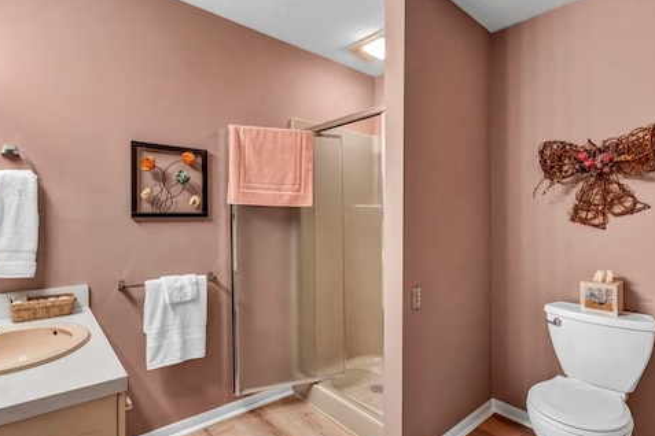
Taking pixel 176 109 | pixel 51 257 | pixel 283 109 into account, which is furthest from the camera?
pixel 283 109

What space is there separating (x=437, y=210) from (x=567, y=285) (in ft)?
2.89

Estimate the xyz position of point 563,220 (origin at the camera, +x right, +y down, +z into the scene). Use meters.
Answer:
(1.35, 0.01, 2.07)

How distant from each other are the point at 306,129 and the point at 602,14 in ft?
5.69

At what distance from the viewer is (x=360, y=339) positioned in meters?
2.71

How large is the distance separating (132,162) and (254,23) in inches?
45.0

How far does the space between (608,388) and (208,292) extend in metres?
2.10

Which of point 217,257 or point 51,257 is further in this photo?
point 217,257

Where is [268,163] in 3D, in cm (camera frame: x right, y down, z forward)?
(-35, -33, 221)

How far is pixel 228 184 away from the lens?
219 cm

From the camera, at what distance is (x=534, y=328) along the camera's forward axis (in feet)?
7.18

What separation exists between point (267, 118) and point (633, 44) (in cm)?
204

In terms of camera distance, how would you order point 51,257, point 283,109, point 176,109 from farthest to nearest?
point 283,109 → point 176,109 → point 51,257

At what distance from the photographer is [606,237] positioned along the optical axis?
1.91 m

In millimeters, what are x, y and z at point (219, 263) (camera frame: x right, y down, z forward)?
(-650, 273, 2235)

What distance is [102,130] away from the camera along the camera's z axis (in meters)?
1.83

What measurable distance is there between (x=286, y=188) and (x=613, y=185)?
5.83ft

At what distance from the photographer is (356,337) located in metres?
2.71

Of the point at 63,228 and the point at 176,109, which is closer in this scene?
the point at 63,228

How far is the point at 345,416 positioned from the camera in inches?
85.5

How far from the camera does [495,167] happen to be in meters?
2.35

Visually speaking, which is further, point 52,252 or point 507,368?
point 507,368

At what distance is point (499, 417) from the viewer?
2.30m
